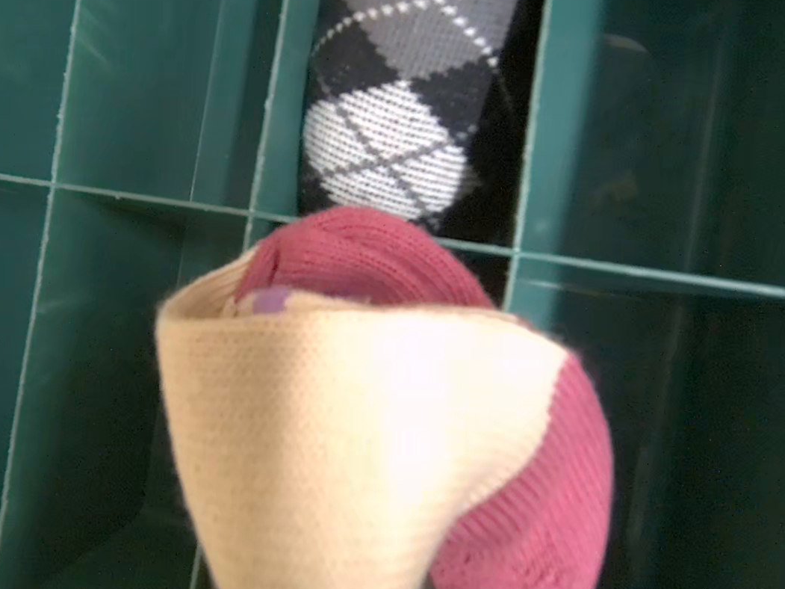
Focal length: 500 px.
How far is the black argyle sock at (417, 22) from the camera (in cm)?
12.0
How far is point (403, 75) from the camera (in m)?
0.12
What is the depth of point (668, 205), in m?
0.15
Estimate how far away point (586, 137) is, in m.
0.16
